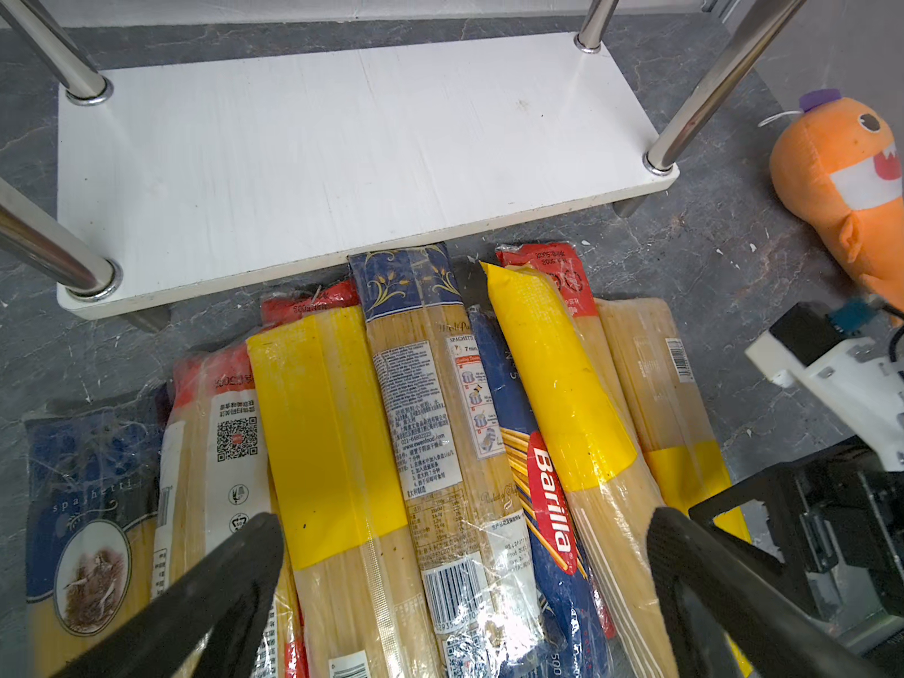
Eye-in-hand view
Operator: Which side of the orange plush toy at (835, 163) do I nudge, left or right, so it ends up farther from the middle of the image?
Robot: Left.
Operator: In a nearest-first ordering of the white label at (428, 464) and the orange plush toy at (835, 163) by distance from the camera, would placing the orange plush toy at (835, 163) first be correct or wrong?
Robot: Wrong.
Operator: Which way, left or right, would the orange plush toy at (835, 163) travel in the picture if someone kicked it straight away from the white label at (428, 464)?
Robot: Right.
Operator: Cropping in from just one edge, from which edge, top or bottom, would the orange plush toy at (835, 163) survive longer than the white label at (428, 464)?
Robot: Bottom.
Operator: Which would a lidar pulse from the camera bounce back from later: the orange plush toy at (835, 163) or the white label at (428, 464)?
Robot: The orange plush toy.
